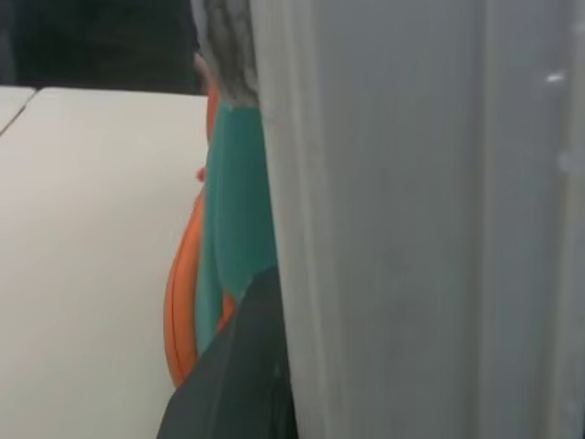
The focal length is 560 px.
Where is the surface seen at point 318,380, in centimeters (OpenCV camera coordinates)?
(0.3, 1.6, 5.7)

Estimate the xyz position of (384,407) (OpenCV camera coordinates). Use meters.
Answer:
(0.009, 0.019, 0.055)

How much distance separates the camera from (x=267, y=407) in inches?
2.34

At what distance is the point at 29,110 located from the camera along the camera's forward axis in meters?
0.547

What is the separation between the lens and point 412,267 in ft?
0.179

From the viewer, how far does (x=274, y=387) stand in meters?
0.062

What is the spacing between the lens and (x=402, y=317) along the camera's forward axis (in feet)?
0.180

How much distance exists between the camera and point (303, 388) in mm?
59

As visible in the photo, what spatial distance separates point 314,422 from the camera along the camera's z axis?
0.058 meters

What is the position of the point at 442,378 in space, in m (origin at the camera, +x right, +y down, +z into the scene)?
(0.015, 0.016, 0.055)

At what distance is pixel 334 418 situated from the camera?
5.7 cm

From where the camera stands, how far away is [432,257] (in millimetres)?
54

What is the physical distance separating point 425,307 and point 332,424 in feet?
0.051
